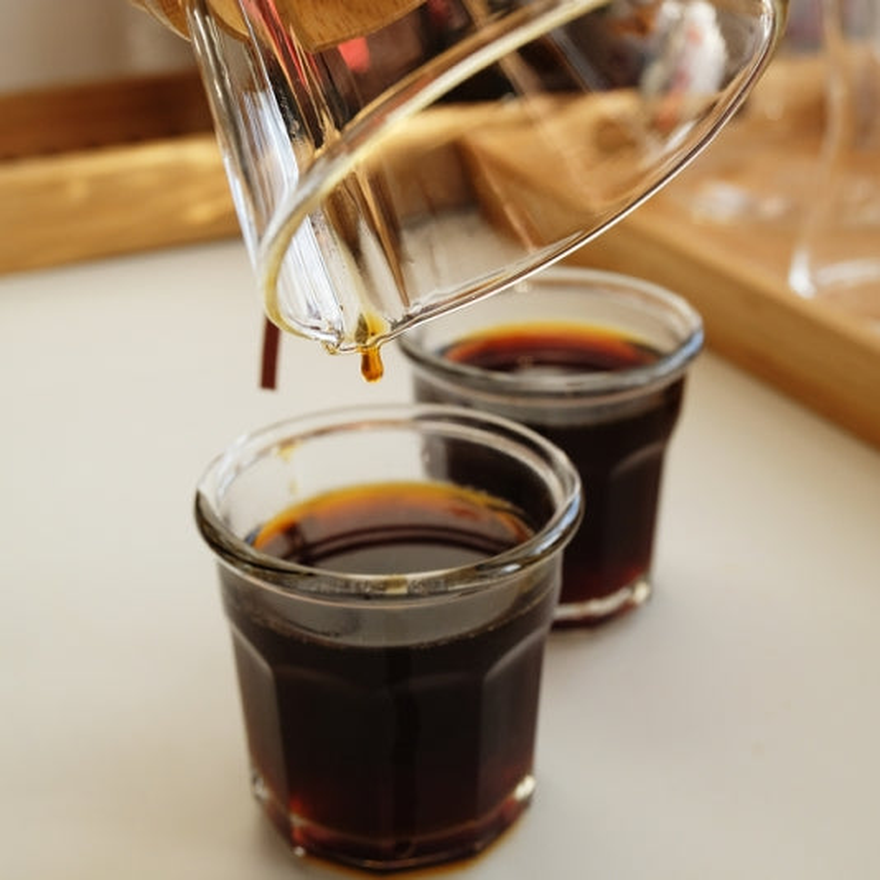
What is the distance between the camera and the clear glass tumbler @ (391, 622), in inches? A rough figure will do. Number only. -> 16
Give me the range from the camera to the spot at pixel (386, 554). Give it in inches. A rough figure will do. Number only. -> 18
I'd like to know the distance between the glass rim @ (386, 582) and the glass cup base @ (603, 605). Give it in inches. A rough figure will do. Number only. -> 5
